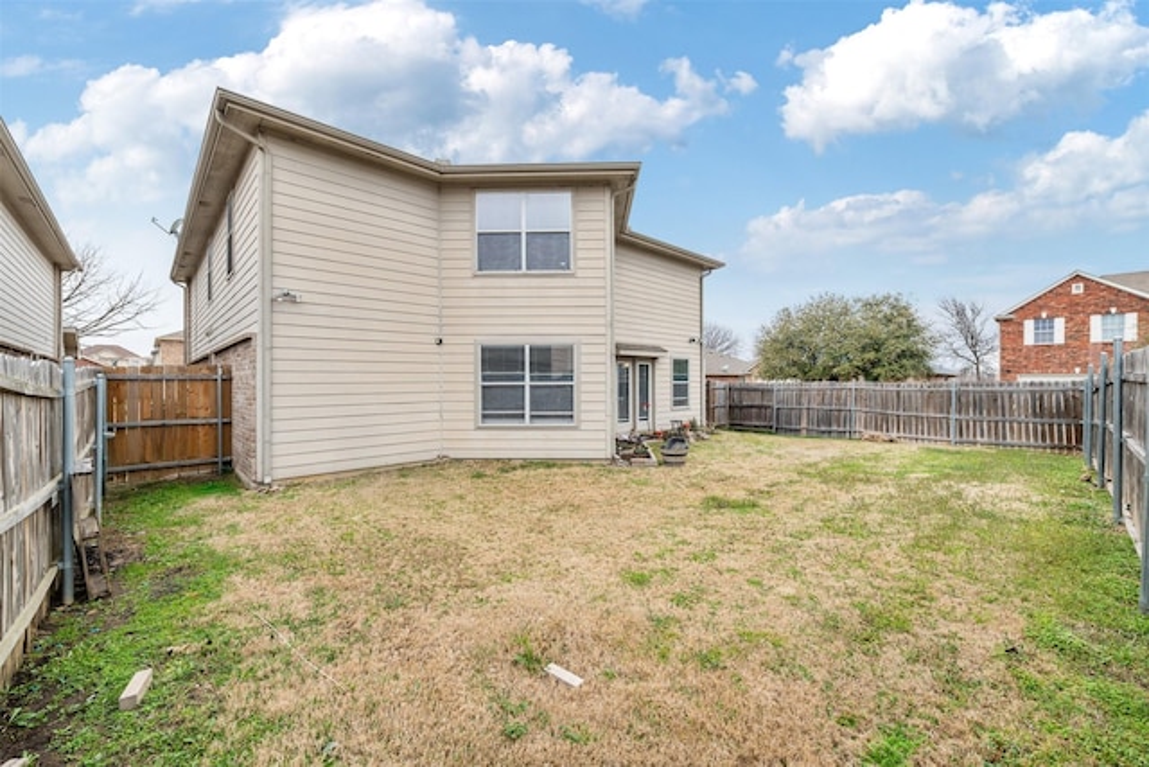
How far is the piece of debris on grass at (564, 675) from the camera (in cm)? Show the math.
Endpoints: (545, 666), (582, 685)
Physical size ≈ 22.1 cm
Apparent size = sqrt((582 - 545)^2 + (685 - 666)^2) = 42 px
Focal length ≈ 510 px
Depth = focal length * physical size / apparent size = 510 * 22.1 / 42 = 268.4 cm
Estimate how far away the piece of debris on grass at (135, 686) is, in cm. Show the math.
Endpoints: (150, 667), (122, 710)
Physical size ≈ 25.0 cm
Apparent size = sqrt((150 - 122)^2 + (710 - 667)^2) = 51 px
Depth = focal length * physical size / apparent size = 510 * 25.0 / 51 = 250.0 cm
